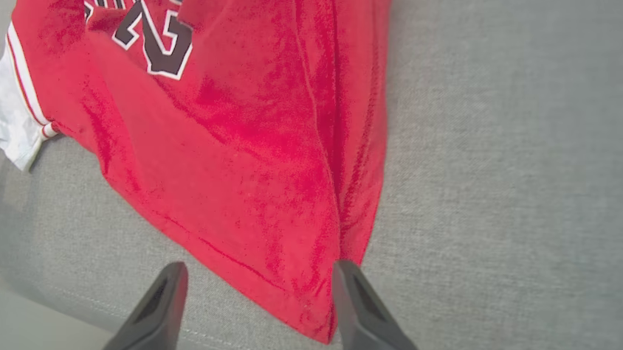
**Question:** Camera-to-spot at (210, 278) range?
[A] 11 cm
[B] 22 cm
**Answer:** [B] 22 cm

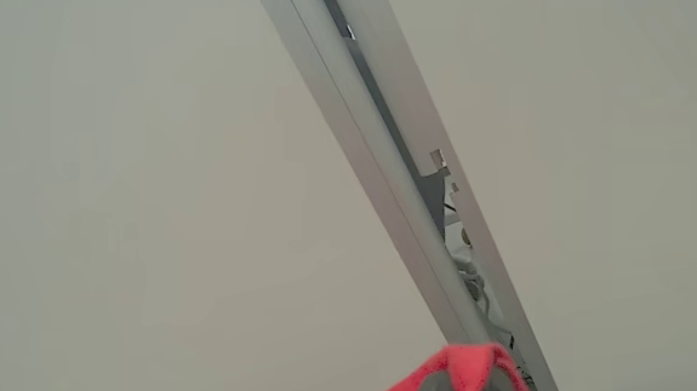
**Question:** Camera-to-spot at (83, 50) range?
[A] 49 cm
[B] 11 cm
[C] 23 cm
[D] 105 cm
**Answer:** [A] 49 cm

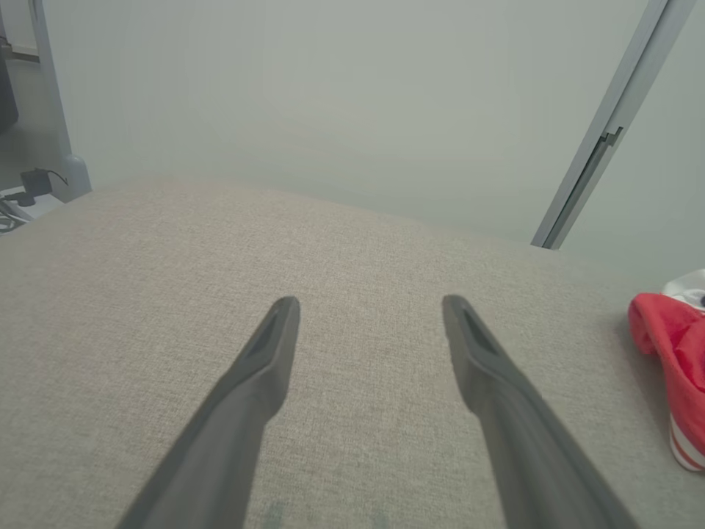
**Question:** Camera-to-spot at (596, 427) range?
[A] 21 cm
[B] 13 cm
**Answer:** [A] 21 cm

